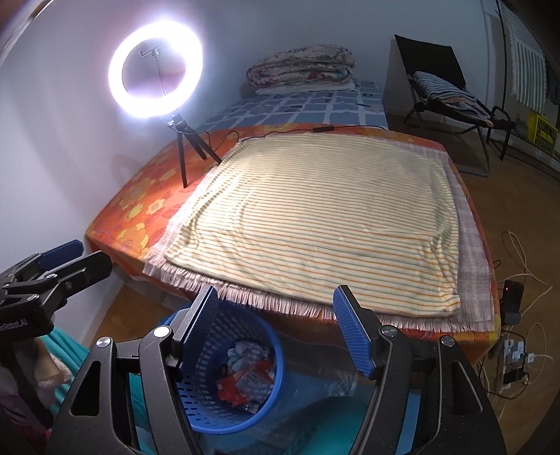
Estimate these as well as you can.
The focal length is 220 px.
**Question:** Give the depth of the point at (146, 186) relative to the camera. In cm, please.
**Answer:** 65.8

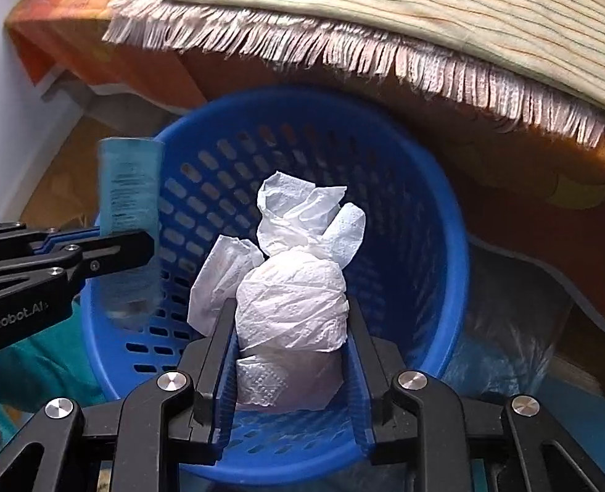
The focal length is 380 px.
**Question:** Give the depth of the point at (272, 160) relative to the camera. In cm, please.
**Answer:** 31.6

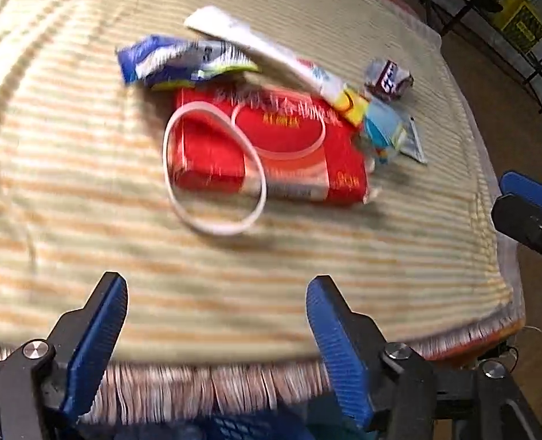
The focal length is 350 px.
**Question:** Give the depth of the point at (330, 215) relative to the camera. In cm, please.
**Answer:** 24.8

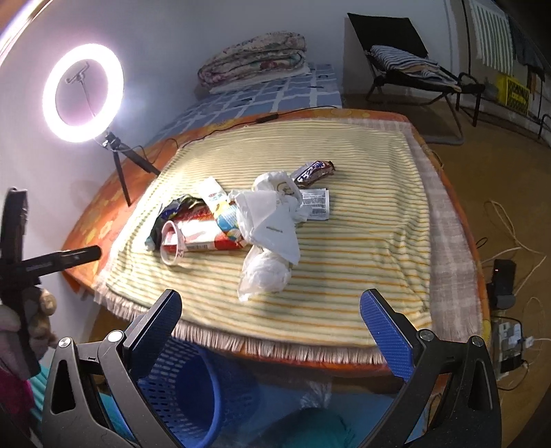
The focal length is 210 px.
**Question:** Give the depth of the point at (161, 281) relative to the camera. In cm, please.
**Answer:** 28.8

